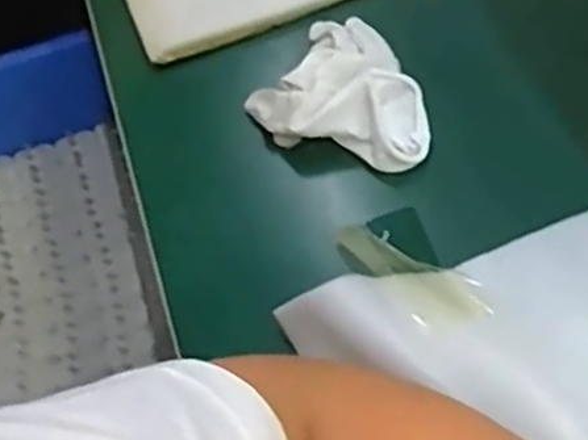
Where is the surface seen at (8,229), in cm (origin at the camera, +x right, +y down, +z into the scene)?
(-25.8, 0.6, 78.6)

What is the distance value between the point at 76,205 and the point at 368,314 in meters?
0.449

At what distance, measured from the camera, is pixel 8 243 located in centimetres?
77.3

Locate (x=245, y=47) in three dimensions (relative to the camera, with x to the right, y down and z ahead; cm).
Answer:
(-3.5, -12.7, 59.7)

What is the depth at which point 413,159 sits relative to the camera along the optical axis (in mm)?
504

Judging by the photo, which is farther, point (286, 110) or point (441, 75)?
point (441, 75)

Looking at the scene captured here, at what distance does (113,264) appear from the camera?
0.749 meters

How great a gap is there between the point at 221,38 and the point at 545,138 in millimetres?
263

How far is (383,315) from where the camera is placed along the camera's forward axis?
413 mm

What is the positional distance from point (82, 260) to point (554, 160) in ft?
1.396

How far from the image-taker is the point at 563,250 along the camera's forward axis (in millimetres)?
442

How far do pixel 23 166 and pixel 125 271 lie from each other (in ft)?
0.572

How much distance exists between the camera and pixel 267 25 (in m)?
0.596

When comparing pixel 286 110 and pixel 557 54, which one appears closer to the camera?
pixel 286 110

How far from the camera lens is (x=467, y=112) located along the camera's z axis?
0.603 m

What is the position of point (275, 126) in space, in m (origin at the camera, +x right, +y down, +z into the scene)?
(-0.011, -0.060, 0.518)

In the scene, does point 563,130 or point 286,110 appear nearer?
point 286,110

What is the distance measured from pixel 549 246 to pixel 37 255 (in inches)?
19.37

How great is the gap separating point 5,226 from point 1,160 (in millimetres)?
82

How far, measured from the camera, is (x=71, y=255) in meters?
0.764

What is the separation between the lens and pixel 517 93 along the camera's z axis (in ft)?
2.011
